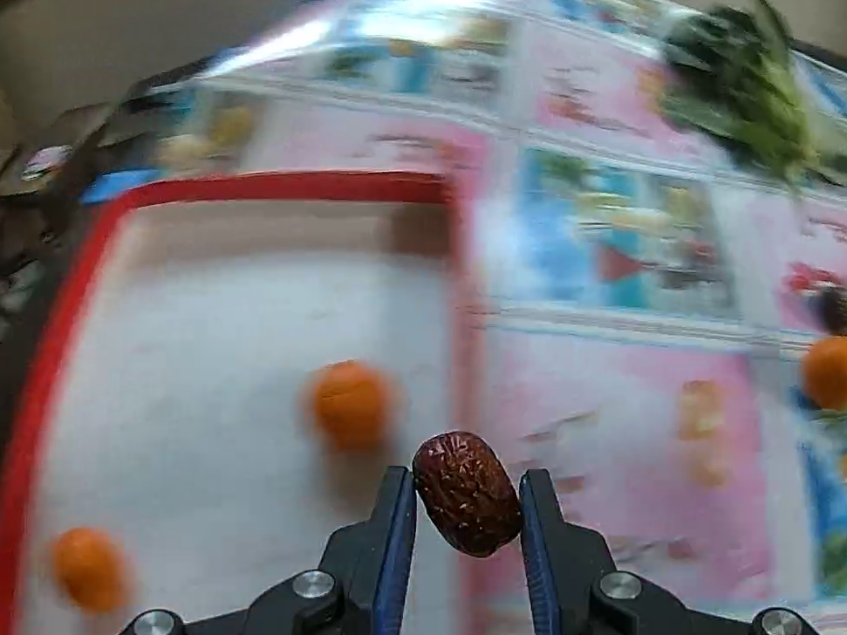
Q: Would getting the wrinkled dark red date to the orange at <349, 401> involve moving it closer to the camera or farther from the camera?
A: Farther.
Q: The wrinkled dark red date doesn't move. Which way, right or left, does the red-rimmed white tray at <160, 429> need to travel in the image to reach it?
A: Right.
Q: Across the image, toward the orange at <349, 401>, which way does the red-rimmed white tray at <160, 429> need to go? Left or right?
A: Right.
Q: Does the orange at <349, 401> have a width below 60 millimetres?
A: Yes.
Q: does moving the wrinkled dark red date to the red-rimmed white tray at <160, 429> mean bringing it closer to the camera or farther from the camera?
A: Farther.
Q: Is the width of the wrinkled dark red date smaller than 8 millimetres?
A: No.
